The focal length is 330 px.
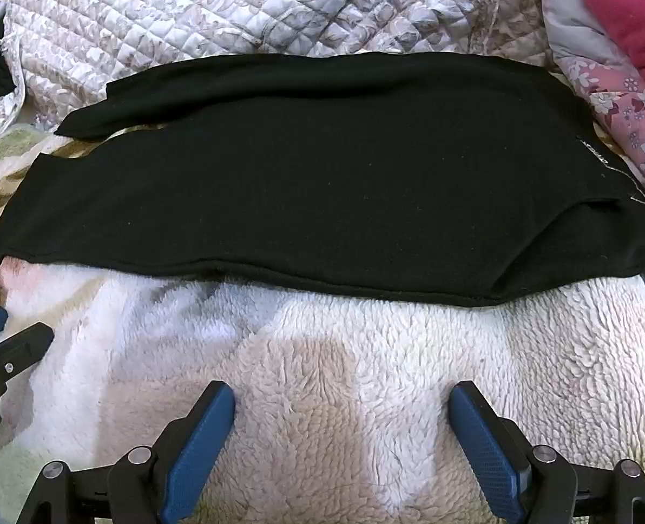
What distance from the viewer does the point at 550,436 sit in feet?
0.27

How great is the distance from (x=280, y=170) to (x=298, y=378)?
0.372 ft

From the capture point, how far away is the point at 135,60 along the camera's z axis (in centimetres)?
37.0

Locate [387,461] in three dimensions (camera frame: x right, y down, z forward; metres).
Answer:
(0.020, 0.061, 0.088)

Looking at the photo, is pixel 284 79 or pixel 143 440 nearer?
pixel 143 440

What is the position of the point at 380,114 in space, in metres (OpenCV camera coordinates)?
(0.038, -0.102, 0.209)

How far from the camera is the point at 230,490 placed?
0.282 ft

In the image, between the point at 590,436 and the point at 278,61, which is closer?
the point at 590,436

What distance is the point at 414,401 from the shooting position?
0.10m

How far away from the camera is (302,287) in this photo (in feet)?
0.43

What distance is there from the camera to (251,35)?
35.0cm

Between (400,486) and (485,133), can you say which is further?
(485,133)

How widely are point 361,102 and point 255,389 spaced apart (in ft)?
0.69

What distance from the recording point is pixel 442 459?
3.42 inches

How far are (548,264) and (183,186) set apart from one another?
0.19m

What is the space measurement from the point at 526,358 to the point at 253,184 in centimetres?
15.3

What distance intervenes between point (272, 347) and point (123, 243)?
0.366 feet

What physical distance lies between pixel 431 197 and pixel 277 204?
72 millimetres

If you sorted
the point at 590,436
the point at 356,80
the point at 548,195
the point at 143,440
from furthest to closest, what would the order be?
the point at 356,80, the point at 548,195, the point at 143,440, the point at 590,436

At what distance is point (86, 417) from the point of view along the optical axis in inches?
4.10

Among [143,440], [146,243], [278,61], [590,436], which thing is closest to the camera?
[590,436]

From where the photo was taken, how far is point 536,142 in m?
0.16

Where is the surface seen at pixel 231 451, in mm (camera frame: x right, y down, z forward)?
(-31, 62, 95)
